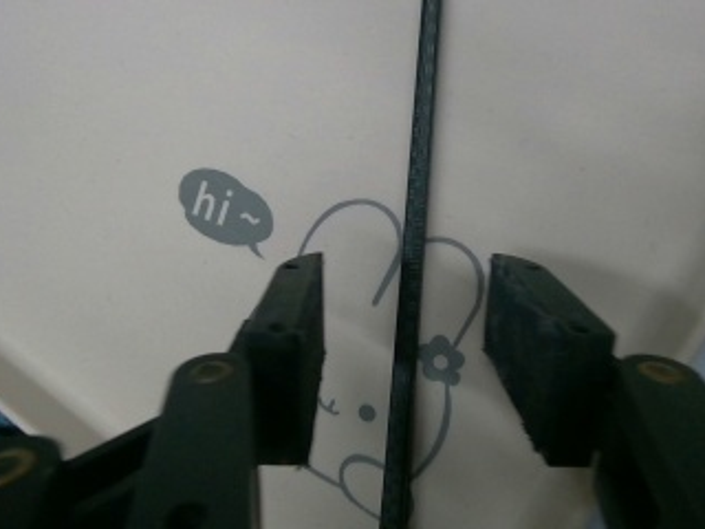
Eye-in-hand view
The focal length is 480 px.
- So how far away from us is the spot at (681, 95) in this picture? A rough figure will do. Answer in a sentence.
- The spot at (681, 95) sits about 100mm away.
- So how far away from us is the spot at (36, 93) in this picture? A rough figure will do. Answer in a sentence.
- The spot at (36, 93) sits about 157mm away.
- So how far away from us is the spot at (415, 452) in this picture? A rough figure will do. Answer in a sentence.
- The spot at (415, 452) sits about 118mm away.
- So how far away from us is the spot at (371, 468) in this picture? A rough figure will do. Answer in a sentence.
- The spot at (371, 468) sits about 121mm away.
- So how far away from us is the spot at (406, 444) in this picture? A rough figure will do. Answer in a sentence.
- The spot at (406, 444) sits about 118mm away.
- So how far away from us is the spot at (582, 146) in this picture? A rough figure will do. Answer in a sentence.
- The spot at (582, 146) sits about 106mm away.
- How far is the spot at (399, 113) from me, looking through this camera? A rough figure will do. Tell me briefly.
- 120mm.
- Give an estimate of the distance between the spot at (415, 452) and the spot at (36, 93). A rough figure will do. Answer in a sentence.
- My estimate is 161mm.
